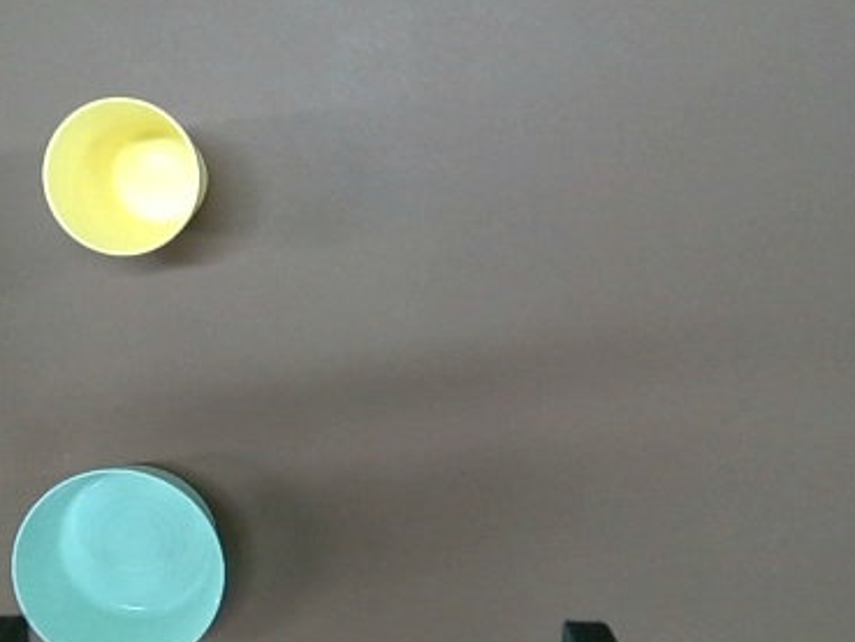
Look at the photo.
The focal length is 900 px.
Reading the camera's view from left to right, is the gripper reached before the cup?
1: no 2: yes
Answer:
1
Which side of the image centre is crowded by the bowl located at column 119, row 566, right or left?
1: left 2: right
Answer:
1
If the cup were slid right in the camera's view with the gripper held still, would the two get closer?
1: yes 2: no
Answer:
1
